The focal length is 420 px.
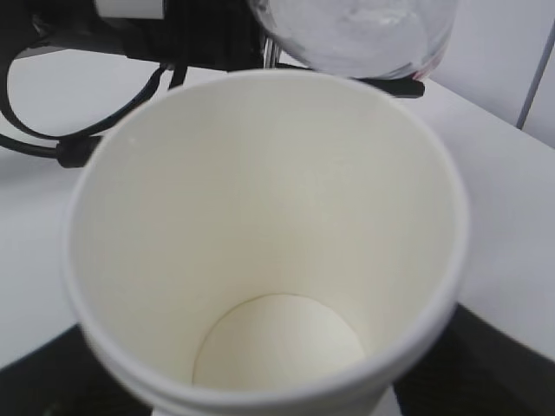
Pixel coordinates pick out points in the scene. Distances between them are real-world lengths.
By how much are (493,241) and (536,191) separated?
68 mm

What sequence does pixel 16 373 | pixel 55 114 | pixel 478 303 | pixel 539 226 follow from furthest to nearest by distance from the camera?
pixel 55 114 → pixel 539 226 → pixel 478 303 → pixel 16 373

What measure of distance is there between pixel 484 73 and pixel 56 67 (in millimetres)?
512

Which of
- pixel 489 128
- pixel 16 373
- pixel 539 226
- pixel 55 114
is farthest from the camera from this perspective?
pixel 55 114

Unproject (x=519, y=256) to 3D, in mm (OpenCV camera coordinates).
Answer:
(146, 39, 261)

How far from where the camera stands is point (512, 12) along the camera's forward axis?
1.194ft

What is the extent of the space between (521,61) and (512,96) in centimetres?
3.1

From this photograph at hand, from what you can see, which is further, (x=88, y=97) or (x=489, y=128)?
(x=88, y=97)

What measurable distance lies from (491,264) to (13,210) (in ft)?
1.126

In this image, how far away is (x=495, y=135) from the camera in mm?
367

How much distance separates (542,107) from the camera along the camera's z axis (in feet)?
1.196

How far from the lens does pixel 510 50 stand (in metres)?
0.375

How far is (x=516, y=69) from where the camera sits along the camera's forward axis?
375 mm

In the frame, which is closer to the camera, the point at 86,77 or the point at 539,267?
the point at 539,267

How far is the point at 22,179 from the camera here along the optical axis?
0.365m

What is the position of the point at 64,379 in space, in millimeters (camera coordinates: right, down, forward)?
(-33, 29, 66)

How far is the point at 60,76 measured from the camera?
21.13 inches

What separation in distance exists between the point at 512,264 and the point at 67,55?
0.595 metres

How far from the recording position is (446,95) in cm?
43.0

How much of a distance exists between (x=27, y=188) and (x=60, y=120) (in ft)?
0.384

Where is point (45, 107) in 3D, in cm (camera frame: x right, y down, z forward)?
(-25.6, -9.2, 46.9)

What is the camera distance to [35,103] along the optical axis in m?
0.481
